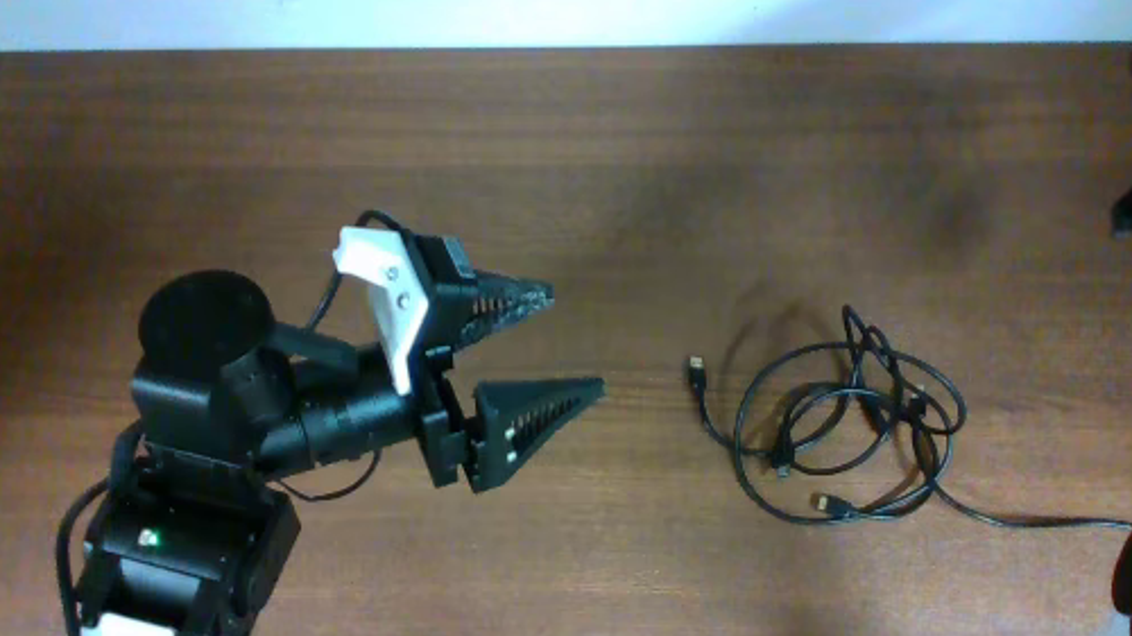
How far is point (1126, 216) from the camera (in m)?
0.702
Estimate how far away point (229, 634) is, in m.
0.480
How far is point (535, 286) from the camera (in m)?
0.592
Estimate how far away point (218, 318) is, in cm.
45.9
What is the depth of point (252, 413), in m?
0.480
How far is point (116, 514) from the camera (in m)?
0.480
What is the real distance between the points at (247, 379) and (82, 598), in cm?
12.4
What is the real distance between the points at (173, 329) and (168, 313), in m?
0.009
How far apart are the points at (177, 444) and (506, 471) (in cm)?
16.6
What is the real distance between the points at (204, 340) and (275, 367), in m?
0.036
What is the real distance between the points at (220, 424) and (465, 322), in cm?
18.8
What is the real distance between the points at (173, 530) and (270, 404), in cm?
7.2
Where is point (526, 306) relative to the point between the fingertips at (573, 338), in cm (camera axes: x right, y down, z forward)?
-2.7, -1.9, 2.3
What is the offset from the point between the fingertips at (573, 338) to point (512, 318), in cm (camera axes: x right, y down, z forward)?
-3.5, -1.3, 2.7
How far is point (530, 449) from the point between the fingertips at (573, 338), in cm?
7.0
